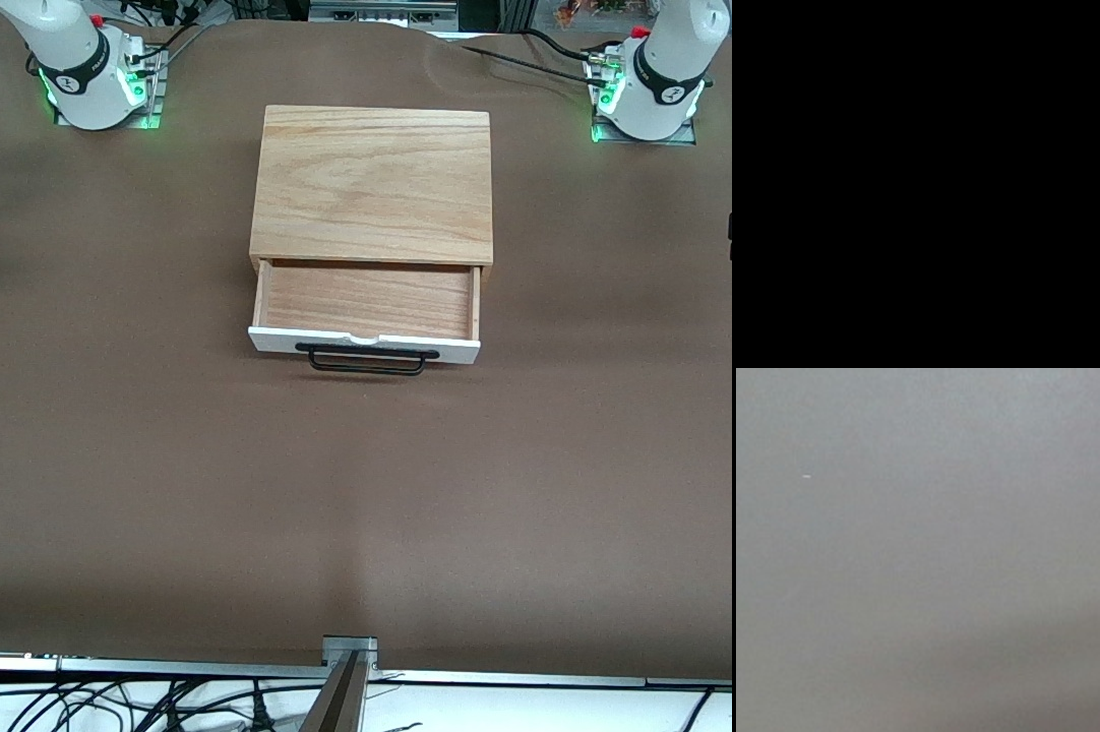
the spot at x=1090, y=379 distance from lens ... 0.527 metres
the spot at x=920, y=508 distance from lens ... 0.569 metres
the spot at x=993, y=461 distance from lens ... 0.551 metres
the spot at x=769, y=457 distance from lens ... 0.590 metres
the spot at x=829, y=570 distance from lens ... 0.593 metres
